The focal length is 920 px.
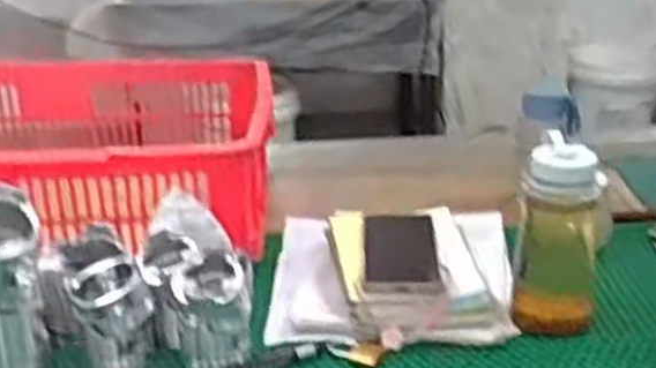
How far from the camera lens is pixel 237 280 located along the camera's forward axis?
805mm

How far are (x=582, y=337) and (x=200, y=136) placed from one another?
0.730 m

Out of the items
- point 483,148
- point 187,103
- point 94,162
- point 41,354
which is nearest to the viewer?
point 41,354

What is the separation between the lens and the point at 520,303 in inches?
34.98

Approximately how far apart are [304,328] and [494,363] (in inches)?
7.14

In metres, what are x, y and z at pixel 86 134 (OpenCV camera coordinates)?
(-0.356, -0.073, 1.360)

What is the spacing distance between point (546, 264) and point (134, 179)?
428 millimetres

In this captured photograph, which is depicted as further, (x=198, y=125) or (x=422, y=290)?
(x=198, y=125)

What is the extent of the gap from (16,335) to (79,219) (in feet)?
0.629

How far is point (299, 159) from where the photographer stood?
1367mm

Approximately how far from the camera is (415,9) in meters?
2.480

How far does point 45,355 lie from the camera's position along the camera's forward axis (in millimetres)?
828

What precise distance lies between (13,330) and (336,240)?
1.115 feet

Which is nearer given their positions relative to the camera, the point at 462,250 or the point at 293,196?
the point at 462,250

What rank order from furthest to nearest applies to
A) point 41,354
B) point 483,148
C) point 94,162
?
point 483,148 > point 94,162 > point 41,354

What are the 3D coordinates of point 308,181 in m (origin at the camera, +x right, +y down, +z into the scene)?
(-0.028, -0.003, 1.336)

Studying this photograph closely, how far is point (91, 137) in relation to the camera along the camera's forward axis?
1.358 meters

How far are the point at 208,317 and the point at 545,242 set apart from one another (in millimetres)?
319

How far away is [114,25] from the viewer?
256.3 cm

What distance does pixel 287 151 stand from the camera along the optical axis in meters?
1.383

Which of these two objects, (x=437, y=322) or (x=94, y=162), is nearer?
(x=437, y=322)

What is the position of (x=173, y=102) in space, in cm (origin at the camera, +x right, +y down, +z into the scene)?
(-22.9, -12.2, 137.2)

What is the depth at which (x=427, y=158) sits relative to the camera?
1.296 meters
